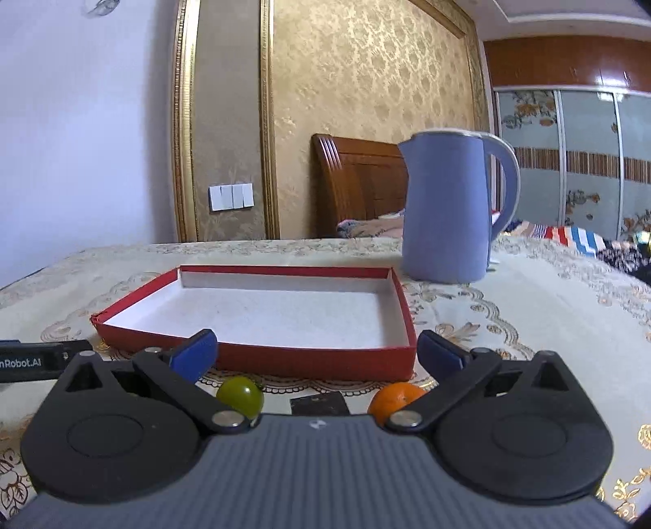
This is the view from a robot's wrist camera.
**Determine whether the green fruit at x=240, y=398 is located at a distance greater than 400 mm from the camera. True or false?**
False.

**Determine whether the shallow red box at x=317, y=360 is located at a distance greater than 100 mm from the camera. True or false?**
True.

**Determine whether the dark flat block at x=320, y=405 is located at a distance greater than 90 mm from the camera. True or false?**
True.

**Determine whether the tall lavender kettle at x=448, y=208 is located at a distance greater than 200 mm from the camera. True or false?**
True.

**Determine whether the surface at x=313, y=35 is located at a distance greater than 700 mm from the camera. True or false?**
True.

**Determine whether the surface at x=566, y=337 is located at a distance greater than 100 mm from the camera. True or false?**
True.

